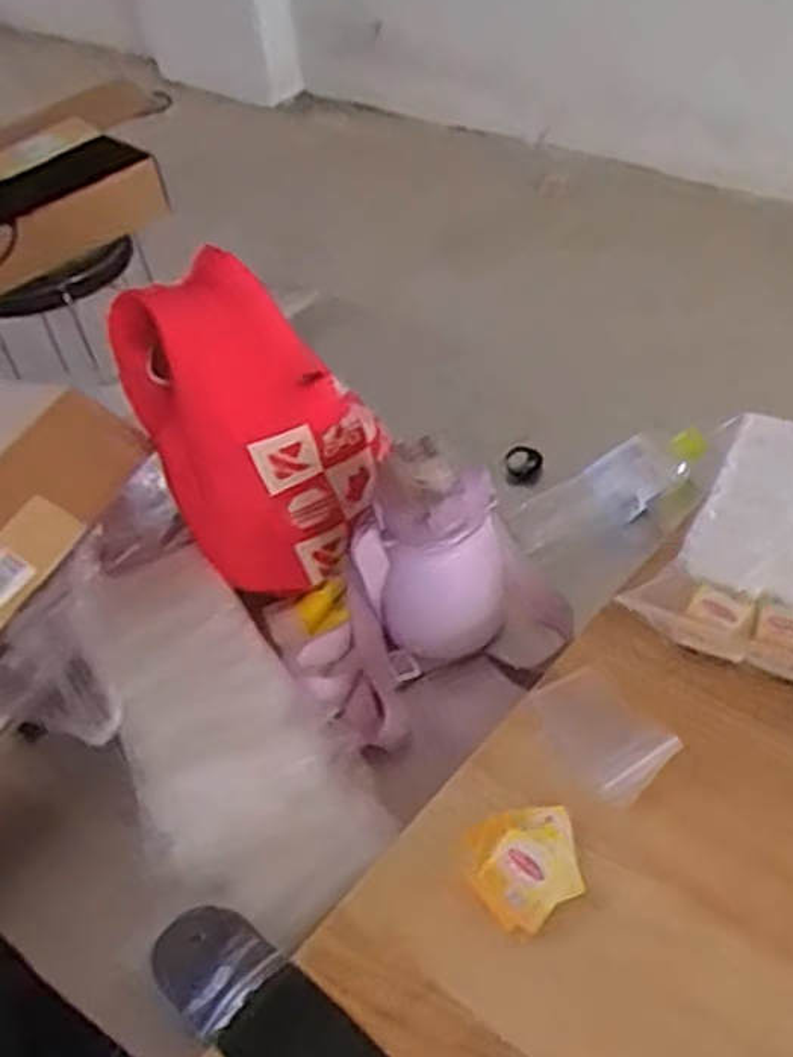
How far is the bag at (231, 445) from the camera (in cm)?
76.9
